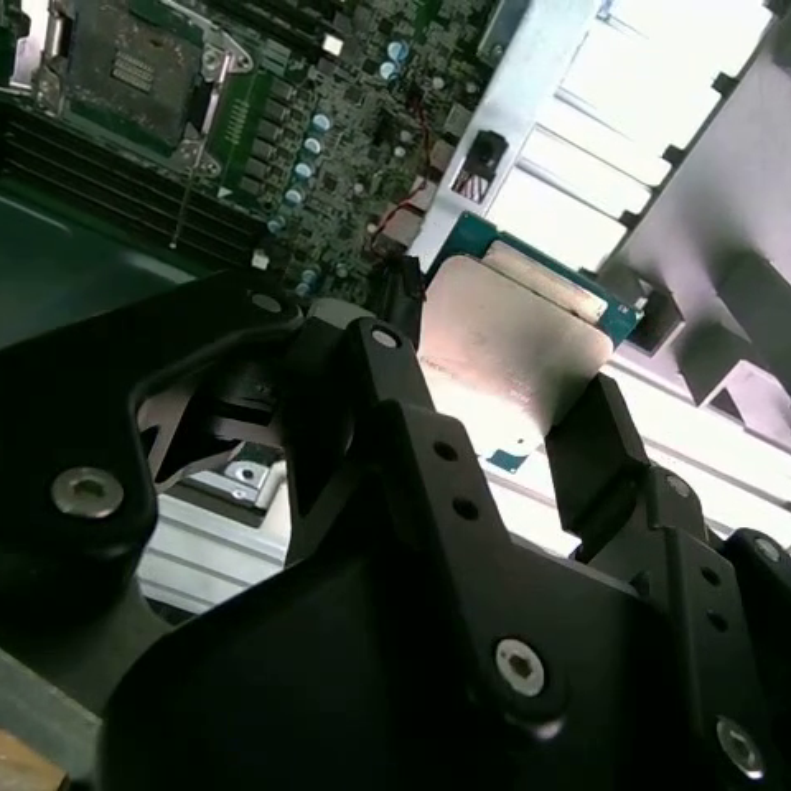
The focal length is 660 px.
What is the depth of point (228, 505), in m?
0.260
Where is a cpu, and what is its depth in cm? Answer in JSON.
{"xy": [510, 322], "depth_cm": 14.3}
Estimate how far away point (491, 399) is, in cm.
15.4
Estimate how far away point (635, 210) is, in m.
0.359
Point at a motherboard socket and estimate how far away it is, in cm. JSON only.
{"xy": [131, 74], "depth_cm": 31.4}
